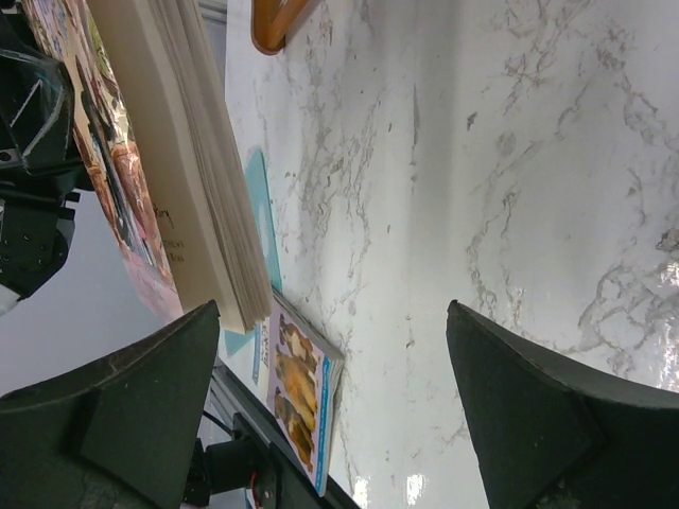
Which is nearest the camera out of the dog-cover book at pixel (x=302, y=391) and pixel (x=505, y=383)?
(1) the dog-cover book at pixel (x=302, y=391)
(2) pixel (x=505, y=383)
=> 2
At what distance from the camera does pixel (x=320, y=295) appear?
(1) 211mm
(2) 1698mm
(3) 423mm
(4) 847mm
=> 3
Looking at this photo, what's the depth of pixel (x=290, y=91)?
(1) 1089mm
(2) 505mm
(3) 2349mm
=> 2
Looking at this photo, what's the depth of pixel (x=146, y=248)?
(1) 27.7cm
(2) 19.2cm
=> 2
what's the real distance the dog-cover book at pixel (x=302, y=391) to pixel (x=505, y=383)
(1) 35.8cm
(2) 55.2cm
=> 1
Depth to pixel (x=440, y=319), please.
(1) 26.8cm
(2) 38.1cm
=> 1
